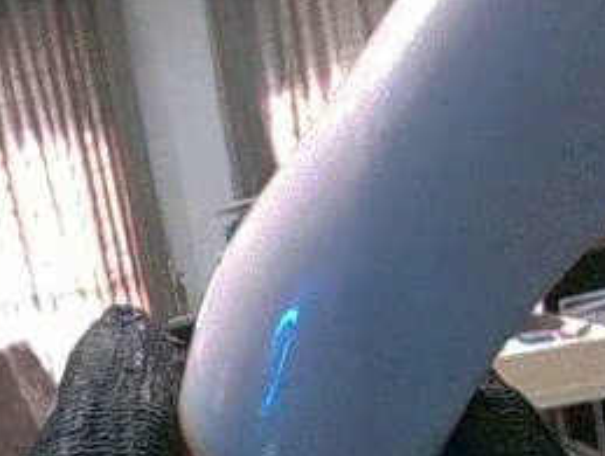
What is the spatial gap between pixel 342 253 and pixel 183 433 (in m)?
0.020

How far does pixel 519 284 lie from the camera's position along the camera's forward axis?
7.3 cm

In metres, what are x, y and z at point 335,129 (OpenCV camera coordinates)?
(0.002, -0.008, 0.076)

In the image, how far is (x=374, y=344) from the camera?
69 mm

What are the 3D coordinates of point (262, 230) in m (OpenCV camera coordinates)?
(-0.003, 0.000, 0.077)

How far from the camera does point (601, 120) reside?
0.072 meters

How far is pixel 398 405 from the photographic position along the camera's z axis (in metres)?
0.069

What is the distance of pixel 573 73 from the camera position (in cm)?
7.1

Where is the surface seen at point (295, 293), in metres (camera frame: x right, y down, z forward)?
(-0.001, 0.005, 0.072)

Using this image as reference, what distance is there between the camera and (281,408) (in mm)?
71

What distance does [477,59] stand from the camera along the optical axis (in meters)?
0.072

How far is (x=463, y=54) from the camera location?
2.85 inches

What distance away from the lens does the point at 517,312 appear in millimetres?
73
